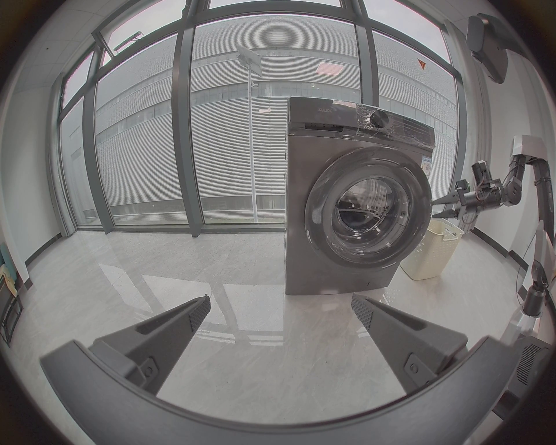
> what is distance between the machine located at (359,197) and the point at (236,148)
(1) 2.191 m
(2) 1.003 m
2
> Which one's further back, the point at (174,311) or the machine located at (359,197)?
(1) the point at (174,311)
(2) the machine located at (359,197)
2
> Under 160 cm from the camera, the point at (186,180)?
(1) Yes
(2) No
1
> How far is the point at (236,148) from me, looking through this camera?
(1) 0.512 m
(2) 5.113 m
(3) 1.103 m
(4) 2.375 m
3
